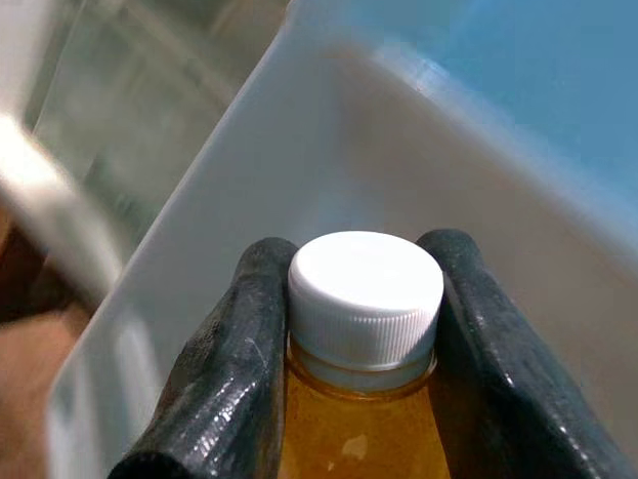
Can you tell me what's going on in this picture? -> Two black gripper fingers are on either side of an amber-coloured bottle with a white ribbed cap, in front of a blurry, pale plastic-looking surface.
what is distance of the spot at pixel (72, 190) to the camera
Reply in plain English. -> The spot at pixel (72, 190) sits 21.7 inches from the camera.
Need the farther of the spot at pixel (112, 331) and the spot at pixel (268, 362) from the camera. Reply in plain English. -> Of the spot at pixel (112, 331) and the spot at pixel (268, 362), the more distant from the viewpoint is the spot at pixel (112, 331).
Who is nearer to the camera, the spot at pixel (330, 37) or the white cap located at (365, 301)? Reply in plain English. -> In the comparison between the spot at pixel (330, 37) and the white cap located at (365, 301), the closer to the camera is the white cap located at (365, 301).
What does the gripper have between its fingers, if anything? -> An amber bottle with a white cap
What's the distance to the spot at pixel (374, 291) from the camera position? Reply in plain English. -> In camera coordinates, the spot at pixel (374, 291) has a depth of 2.7 inches.
